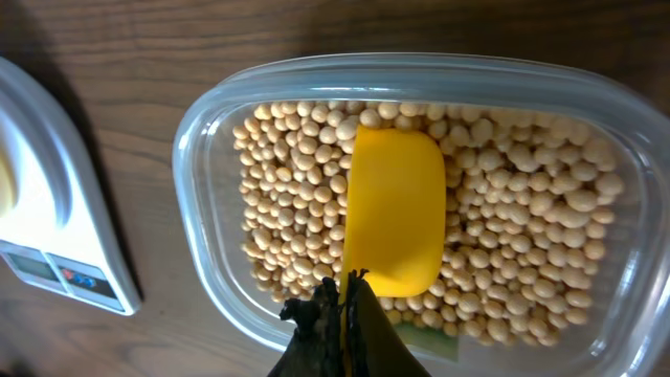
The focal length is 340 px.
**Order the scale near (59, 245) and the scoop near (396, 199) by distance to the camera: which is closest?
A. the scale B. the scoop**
B.

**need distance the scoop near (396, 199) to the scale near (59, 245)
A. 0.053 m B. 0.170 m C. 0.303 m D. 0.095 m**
C.

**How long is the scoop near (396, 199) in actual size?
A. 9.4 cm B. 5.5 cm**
B.

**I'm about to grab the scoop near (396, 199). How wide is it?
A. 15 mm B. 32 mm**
B.

